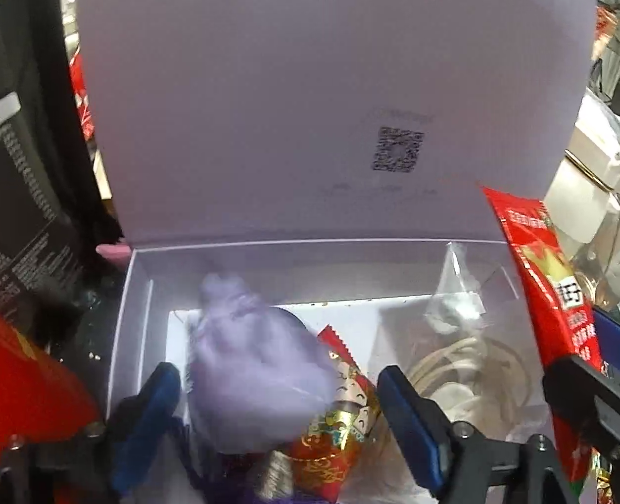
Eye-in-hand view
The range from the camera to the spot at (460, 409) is 10.0 cm.
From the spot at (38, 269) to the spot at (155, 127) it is 9.2 cm.
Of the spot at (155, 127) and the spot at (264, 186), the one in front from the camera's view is the spot at (155, 127).
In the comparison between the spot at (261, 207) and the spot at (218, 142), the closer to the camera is the spot at (218, 142).
